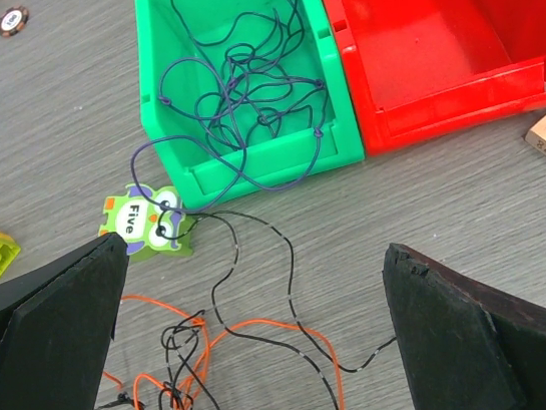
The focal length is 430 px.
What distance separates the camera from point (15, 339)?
81 millimetres

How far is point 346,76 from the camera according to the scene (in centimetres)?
24.2

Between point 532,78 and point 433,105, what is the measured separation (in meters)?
0.055

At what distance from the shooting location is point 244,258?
29.4cm

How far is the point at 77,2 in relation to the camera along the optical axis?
44.1 centimetres

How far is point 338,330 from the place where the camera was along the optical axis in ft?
0.862

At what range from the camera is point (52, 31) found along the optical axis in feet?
1.429

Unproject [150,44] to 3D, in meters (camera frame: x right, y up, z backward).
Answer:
(-0.079, 0.104, -0.276)

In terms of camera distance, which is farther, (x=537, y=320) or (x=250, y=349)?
(x=250, y=349)

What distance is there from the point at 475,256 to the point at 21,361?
240mm

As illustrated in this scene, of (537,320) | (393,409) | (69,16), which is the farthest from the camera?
(69,16)

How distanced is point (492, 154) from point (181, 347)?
23.4 centimetres

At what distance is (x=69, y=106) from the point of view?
0.391 metres

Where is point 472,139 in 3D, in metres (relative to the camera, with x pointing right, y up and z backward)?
(0.127, 0.042, -0.279)

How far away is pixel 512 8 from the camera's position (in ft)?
0.871

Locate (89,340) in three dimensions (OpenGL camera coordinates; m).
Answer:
(-0.050, -0.037, -0.117)

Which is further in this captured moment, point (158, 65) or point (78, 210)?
point (78, 210)

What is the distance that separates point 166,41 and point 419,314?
0.262m

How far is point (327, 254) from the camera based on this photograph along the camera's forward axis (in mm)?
280

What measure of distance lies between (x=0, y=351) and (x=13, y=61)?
45.7cm

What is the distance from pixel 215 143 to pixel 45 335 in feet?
0.792

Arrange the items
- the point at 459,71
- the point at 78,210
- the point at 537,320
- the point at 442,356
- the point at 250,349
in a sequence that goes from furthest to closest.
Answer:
the point at 78,210 > the point at 459,71 > the point at 250,349 > the point at 442,356 > the point at 537,320
